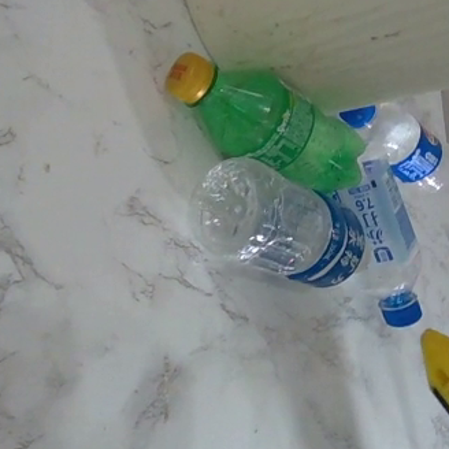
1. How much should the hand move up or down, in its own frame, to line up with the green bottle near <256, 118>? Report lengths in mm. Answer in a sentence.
The TCP, moving up or down in gripper coordinates to center on the green bottle near <256, 118>, needs to go 70 mm down.
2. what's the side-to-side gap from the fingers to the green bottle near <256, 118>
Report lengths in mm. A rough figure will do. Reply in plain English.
Roughly 45 mm to the right for the green bottle near <256, 118>.
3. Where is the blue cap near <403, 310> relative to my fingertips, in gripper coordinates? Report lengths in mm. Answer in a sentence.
In the tool frame, the offset from the fingertips to the blue cap near <403, 310> is 187 mm to the right, 260 mm down and 269 mm forward.
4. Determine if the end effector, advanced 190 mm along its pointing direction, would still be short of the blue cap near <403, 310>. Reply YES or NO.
YES
